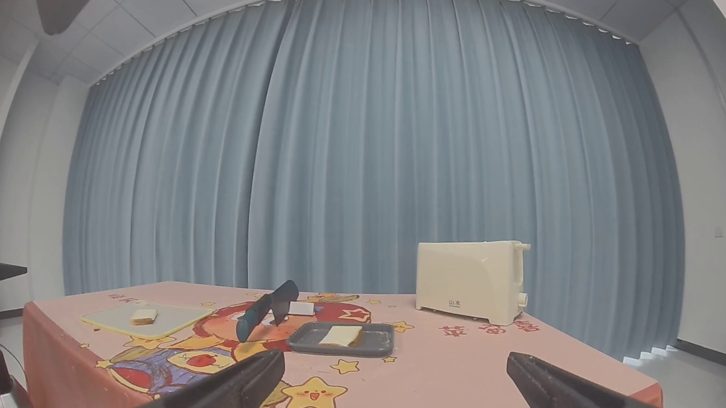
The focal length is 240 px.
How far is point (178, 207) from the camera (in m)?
1.239
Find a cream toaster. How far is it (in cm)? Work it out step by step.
Position in the image: (476, 280)
Opposite edges: (471, 317), (474, 242)
Size in pixels = √((474 − 471)² + (317 − 242)²) = 75 px
True size ≈ 14.8 cm
Distance from the camera = focal length × true size / size in pixels = 240 × 14.8 / 75 = 47.4 cm
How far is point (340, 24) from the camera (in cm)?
127.4
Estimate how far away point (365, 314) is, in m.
0.514
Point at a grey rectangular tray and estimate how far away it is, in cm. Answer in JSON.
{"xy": [377, 337], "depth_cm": 37.3}
